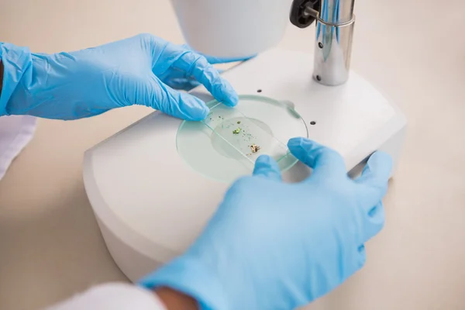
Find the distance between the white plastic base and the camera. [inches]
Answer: 17.9 inches
